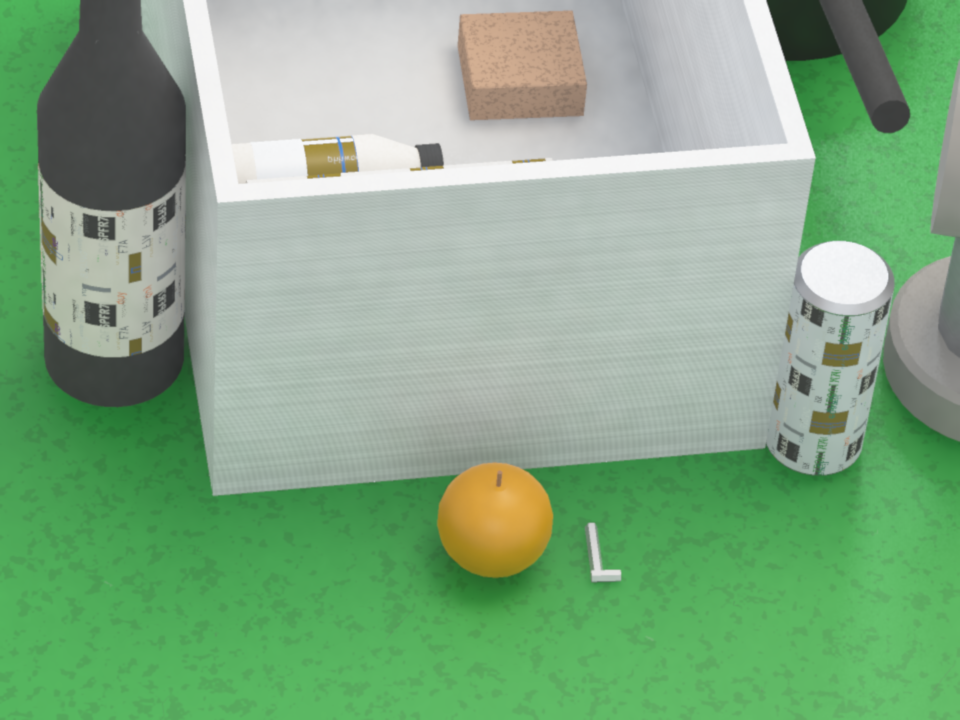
Depth reading at the hex key seen at (597, 559)?
A. 1.2 metres B. 2.1 metres
=> B.
What distance is the point at (226, 438) from the camera at?
A. 2.0 metres B. 1.0 metres
=> A.
From the viewpoint of this shot, is the can seen at (830, 357) under 4 metres away?
A. No B. Yes
=> B.
